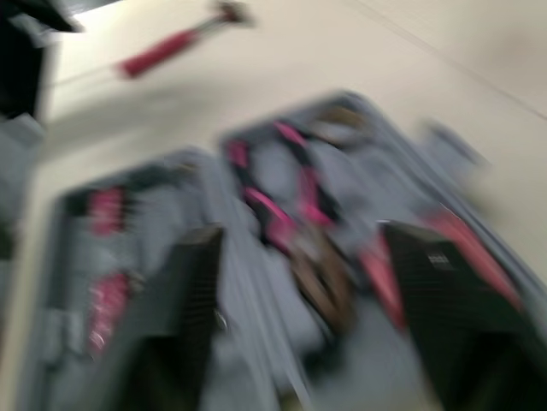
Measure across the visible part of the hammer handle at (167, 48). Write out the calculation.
Actual size ≈ 11.0 cm
Edges: (123, 72), (199, 32)
Apparent size = √((199 − 123)² + (72 − 32)²) = 86 px
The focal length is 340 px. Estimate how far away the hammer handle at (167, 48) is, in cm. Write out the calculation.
Distance from the camera = focal length × actual size ÷ apparent size = 340 × 11.0 ÷ 86 = 43.5 cm
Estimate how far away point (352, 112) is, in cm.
26.3
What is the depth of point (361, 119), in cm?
25.6
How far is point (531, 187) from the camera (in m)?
0.206
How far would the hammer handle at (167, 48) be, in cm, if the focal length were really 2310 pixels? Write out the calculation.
Distance from the camera = focal length × actual size ÷ apparent size = 2310 × 11.0 ÷ 86 = 295.5 cm
